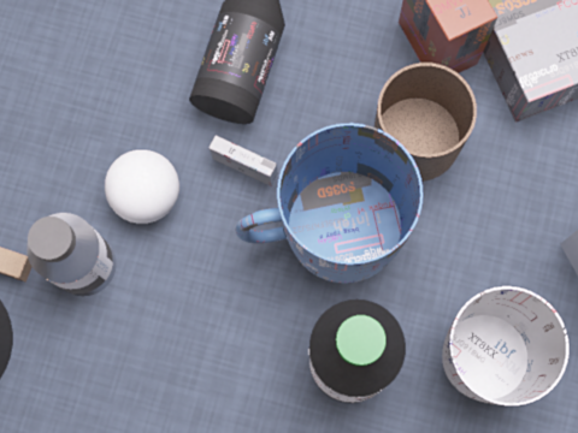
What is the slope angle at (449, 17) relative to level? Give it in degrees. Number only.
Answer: 0
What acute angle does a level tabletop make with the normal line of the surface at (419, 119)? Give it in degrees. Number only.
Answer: 90
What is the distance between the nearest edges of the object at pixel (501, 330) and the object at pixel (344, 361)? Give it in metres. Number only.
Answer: 0.03
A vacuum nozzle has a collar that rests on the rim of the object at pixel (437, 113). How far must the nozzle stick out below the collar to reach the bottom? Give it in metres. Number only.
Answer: 0.07
